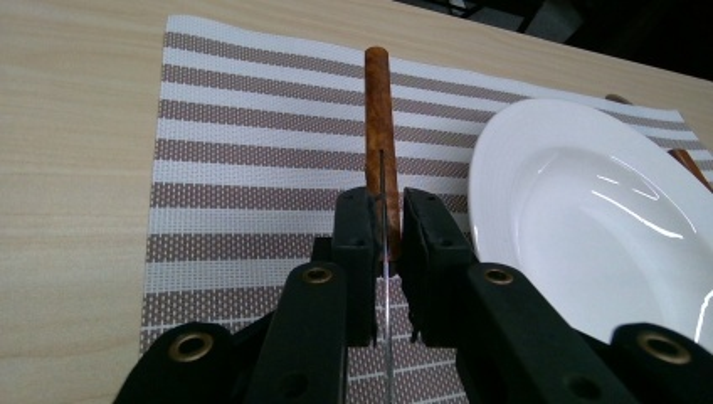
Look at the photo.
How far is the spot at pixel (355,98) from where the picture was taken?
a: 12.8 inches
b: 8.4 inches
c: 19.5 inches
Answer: b
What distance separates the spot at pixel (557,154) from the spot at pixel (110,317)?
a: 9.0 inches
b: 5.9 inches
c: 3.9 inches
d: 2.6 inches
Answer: a
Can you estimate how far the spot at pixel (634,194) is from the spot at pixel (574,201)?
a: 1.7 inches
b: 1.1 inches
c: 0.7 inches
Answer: a
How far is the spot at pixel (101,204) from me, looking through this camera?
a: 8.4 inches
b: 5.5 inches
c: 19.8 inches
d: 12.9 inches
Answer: b
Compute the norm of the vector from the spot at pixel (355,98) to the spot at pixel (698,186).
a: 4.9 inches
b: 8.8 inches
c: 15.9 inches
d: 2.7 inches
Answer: b
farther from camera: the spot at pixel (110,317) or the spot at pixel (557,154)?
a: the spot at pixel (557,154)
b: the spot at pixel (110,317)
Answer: a
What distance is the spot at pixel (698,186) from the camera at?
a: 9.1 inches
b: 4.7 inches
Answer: a
